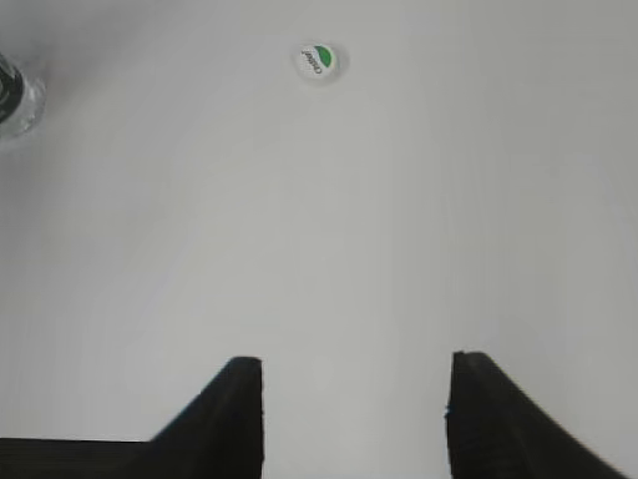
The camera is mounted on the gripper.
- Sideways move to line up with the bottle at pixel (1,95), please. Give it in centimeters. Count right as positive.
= -23.5
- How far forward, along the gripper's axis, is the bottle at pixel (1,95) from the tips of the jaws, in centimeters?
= 33.7
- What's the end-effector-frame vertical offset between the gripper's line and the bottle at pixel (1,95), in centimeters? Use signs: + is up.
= 0.9
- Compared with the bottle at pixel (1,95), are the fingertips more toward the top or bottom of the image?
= bottom
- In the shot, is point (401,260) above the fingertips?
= yes
